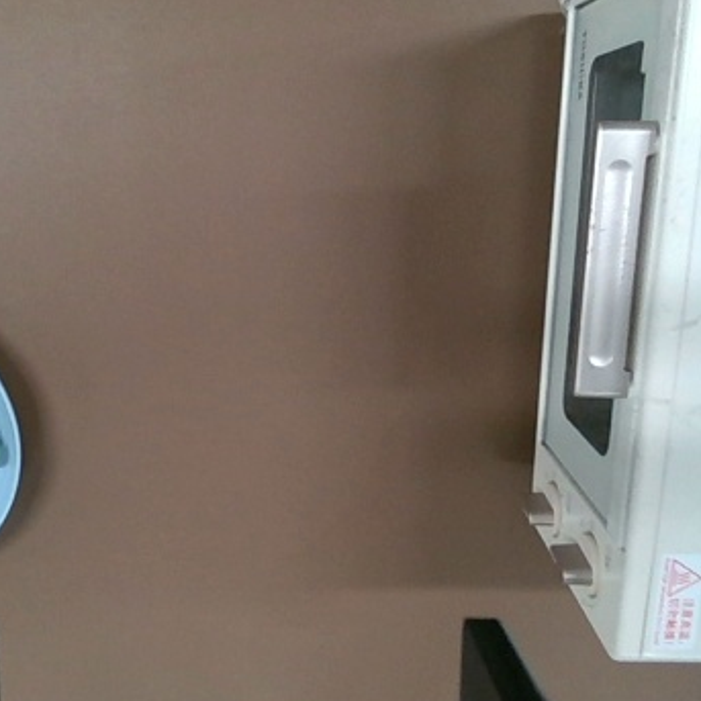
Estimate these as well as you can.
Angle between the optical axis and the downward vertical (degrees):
15°
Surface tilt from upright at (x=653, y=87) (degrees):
6°
